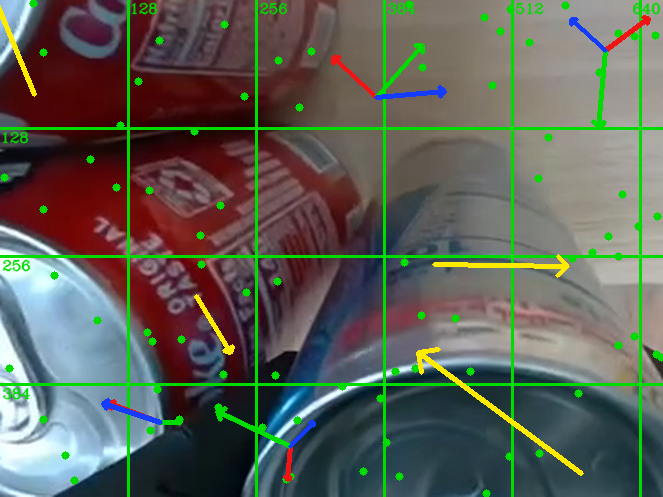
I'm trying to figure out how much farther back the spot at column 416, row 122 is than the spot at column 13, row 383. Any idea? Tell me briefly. 9.3 centimetres behind.
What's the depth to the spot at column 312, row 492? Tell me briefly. Estimated at 6.9 centimetres.
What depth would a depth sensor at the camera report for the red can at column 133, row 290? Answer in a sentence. I'd estimate 8.7 centimetres.
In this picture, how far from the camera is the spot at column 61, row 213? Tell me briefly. Somewhere near 9.1 centimetres.
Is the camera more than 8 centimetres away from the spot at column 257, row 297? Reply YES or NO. YES
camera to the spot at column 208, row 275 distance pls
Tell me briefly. Around 10.0 centimetres.
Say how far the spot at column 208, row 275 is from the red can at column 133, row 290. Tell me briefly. Around 1.5 centimetres, point to point.
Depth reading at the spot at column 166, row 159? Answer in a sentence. It's 11.8 centimetres away.
